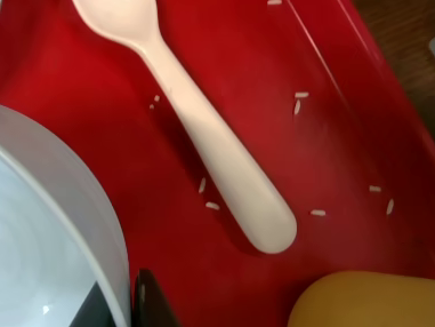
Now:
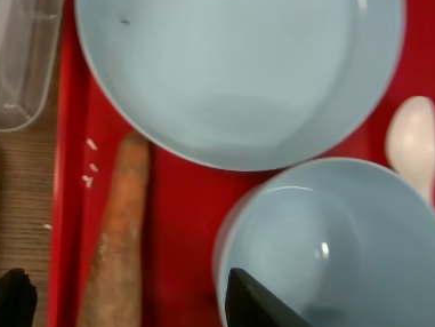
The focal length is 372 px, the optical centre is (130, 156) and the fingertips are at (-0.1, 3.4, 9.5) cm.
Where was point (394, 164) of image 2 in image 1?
[84, 17]
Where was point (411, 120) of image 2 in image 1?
out of view
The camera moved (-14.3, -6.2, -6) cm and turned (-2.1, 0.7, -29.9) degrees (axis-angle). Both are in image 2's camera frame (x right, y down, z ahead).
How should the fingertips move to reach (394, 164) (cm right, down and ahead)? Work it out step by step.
Match in image 1: (84, 17)
Lens distortion: small
Without the rotation = (84, 17) rotated by (2.1, -0.7, 29.9) degrees = (159, -4)
Disparity in x = 159 - 394 = -235 px
Pixels from centre = 159 - 130 = 29 px
Depth = (focal length * move right - pixels from centre * move ahead) / disparity = (372 * (-14.3) - 29 * (-6)) / (-235) = (-5319.6 - (-174)) / (-235) = -5145.6 / (-235) = 21.9 cm
Right of the camera ~ 15.8 cm
Down from the camera ~ 0.4 cm
From the fingertips = (right, down, depth) - fingertips = (15.8, 0.4, 21.9) - (-0.1, 3.4, 9.5) = (15.9, -3.0, 12.4) cm
Between the fingers? no
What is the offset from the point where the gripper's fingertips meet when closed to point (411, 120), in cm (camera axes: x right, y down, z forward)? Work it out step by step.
Match in image 1: out of view, so can't triangulate
Estimated depth ~ 21.8 cm
Right of the camera ~ 16.7 cm
Down from the camera ~ -2.2 cm
From the fingertips = (right, down, depth) - fingertips = (16.7, -2.2, 21.8) - (-0.1, 3.4, 9.5) = (16.8, -5.6, 12.3) cm
Between the fingers? no
